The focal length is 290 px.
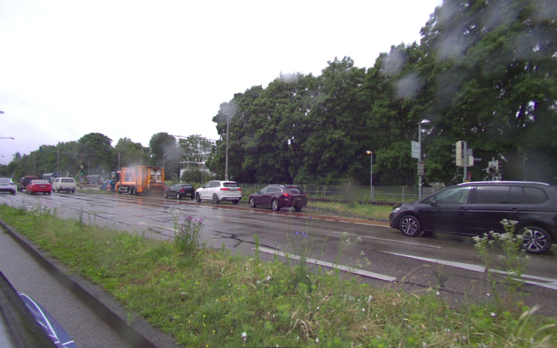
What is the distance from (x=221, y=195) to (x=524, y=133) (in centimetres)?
2168

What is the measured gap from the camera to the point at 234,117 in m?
46.1

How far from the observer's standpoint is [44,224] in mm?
7557

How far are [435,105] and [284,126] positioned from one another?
15952 millimetres

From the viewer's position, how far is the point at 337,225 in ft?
105

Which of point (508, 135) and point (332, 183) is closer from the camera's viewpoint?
point (508, 135)

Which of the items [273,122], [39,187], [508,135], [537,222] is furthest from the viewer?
[273,122]

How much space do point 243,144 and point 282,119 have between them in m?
13.2

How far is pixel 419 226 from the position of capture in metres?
8.45

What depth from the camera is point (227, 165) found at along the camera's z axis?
144 feet

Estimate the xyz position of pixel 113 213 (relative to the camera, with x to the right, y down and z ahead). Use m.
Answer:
(-7.25, 1.78, 13.07)

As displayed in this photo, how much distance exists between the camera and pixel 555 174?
65.1ft

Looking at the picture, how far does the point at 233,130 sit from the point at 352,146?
20.0m

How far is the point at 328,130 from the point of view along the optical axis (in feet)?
105

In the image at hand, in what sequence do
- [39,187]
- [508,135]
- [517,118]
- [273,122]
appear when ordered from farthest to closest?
1. [273,122]
2. [39,187]
3. [517,118]
4. [508,135]

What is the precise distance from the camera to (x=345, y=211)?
15541 millimetres

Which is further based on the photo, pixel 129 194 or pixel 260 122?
pixel 260 122

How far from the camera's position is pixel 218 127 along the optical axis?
46.6 meters

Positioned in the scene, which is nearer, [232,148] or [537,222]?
[537,222]

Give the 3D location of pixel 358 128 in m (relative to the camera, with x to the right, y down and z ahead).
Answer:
(9.37, -4.81, 32.25)

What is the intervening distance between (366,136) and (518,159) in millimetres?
16112

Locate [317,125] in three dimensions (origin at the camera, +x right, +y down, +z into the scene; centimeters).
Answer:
(484, -515, 3245)

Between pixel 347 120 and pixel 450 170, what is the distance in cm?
1109
